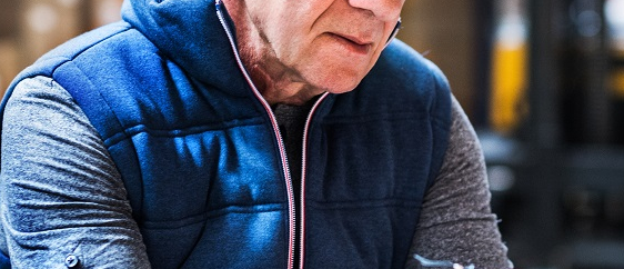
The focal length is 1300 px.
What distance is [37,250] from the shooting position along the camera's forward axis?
1514 millimetres

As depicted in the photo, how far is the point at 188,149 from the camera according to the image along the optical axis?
1.65 metres

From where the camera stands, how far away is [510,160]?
20.8 feet

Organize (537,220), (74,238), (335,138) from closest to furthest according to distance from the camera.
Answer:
(74,238) < (335,138) < (537,220)

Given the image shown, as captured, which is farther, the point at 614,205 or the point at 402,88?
the point at 614,205

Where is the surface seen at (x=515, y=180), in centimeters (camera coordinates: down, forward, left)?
(23, 634, -100)

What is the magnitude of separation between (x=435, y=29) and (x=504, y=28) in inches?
127

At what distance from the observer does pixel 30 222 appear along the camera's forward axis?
1538mm

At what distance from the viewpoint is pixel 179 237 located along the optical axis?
163 cm

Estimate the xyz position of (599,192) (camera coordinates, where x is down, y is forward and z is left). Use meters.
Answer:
(0.29, 6.32, -1.41)

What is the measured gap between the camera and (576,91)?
6.42 meters

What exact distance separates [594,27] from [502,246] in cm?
463

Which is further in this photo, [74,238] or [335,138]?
[335,138]

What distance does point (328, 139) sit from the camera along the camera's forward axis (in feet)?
5.84

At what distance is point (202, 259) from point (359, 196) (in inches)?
9.7

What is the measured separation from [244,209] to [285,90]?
19 cm

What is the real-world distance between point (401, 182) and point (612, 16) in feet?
16.0

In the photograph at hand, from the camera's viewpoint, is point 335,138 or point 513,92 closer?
point 335,138

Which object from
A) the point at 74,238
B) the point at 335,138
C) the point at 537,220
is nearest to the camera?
the point at 74,238

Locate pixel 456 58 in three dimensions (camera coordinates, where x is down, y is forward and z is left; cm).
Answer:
(-60, 1021, -114)

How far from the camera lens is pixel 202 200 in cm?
165

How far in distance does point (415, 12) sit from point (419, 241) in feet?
25.8

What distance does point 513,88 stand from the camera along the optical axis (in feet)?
21.8
